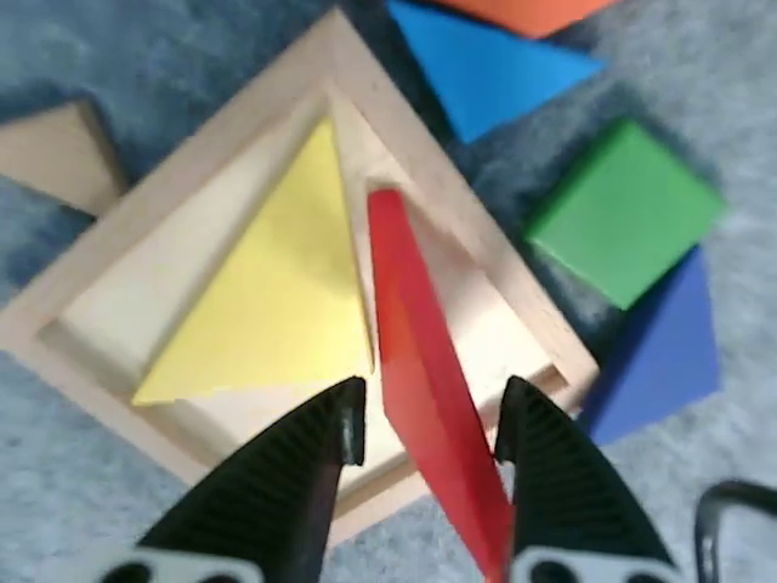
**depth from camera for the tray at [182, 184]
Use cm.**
12.3 cm.

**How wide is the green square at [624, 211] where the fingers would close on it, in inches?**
1.4 in.

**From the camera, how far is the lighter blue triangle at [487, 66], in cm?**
11.6 cm.

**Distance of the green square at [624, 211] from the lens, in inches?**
5.1 in.

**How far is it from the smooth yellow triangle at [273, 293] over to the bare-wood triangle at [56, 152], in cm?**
5.9 cm.

